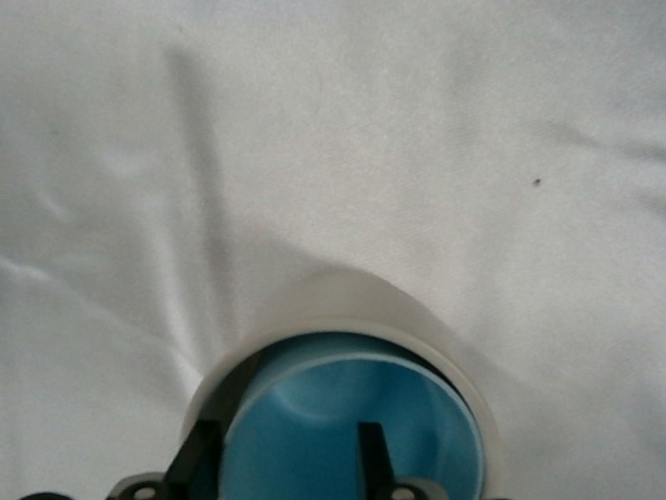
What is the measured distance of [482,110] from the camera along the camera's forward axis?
8.55 inches

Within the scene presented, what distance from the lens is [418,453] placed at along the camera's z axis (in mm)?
187

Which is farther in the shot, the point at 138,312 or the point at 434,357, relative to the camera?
the point at 138,312

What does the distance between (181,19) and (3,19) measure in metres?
0.076

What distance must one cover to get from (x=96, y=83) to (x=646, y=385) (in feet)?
0.881

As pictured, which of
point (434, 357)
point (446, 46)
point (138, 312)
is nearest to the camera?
point (434, 357)

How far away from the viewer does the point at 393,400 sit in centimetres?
21.2

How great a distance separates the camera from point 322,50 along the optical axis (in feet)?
0.710

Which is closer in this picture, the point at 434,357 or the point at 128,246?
the point at 434,357

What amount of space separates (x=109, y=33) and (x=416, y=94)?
5.09 inches

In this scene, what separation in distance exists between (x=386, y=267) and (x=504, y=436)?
0.308 feet

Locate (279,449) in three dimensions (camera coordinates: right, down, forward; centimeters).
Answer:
(-2.0, 7.5, 19.8)

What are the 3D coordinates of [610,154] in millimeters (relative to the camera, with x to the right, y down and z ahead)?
(112, -38, 217)

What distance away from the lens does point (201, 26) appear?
0.712 feet

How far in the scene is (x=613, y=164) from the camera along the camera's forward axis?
218 mm

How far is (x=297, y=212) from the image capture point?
227 mm

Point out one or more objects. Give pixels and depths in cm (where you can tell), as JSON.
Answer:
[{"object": "blue cup", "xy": [330, 478], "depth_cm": 19.5}, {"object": "white mug", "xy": [357, 307]}]

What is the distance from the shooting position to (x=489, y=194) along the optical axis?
22.2 centimetres
